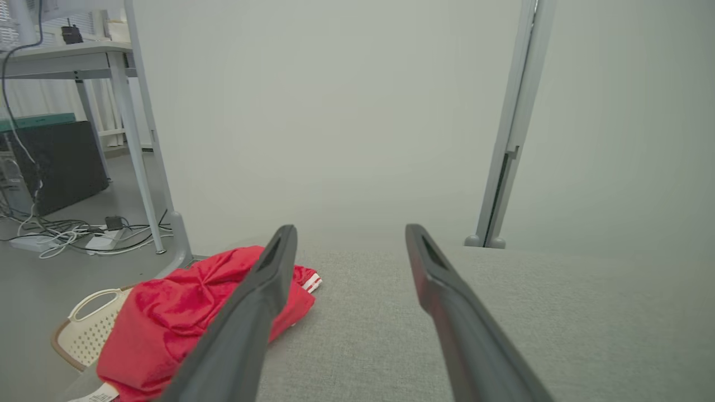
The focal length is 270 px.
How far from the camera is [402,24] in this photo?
0.623 meters

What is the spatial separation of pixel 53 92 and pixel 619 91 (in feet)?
8.650

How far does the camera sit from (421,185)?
30.10 inches

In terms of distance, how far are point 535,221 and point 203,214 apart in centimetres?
101.8

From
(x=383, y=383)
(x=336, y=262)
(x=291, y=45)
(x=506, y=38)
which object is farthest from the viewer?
(x=291, y=45)

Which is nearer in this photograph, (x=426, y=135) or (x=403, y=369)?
(x=403, y=369)

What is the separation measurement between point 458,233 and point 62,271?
4.807ft

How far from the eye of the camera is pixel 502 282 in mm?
371

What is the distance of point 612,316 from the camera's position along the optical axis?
30.7 centimetres

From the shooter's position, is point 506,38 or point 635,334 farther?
point 506,38

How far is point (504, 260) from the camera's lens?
17.07 inches

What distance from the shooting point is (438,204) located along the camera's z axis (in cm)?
77.9

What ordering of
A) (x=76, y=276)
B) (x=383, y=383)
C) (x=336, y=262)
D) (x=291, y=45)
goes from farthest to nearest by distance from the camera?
1. (x=76, y=276)
2. (x=291, y=45)
3. (x=336, y=262)
4. (x=383, y=383)

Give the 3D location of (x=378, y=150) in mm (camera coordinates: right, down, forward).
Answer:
(57, -172, 743)

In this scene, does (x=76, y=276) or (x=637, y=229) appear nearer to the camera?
(x=637, y=229)

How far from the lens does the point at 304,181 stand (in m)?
0.808

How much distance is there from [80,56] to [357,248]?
1.224 m

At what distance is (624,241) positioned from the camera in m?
0.736

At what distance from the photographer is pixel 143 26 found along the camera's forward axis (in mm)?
690

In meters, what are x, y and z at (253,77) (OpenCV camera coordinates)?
(-0.273, -0.359, 0.712)

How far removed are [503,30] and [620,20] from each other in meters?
0.246

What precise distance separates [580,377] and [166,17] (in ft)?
3.444

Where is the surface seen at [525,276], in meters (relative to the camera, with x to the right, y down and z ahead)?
(0.240, 0.089, 0.387)
